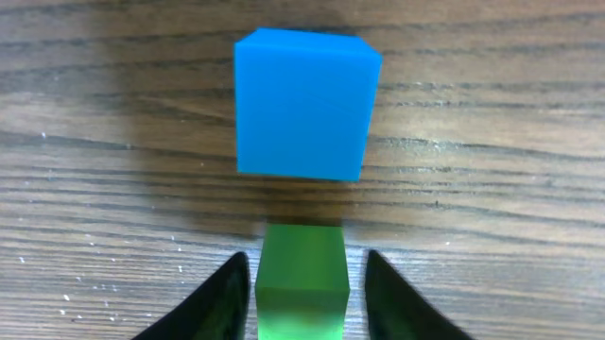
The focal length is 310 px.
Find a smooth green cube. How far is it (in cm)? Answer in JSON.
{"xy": [302, 287], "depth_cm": 8.1}
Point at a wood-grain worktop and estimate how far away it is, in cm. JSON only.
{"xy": [492, 217], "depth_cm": 10.3}
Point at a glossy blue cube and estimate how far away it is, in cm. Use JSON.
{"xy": [304, 102], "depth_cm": 6.2}
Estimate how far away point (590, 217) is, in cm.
10.3
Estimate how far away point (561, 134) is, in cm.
8.9
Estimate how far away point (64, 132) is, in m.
0.091
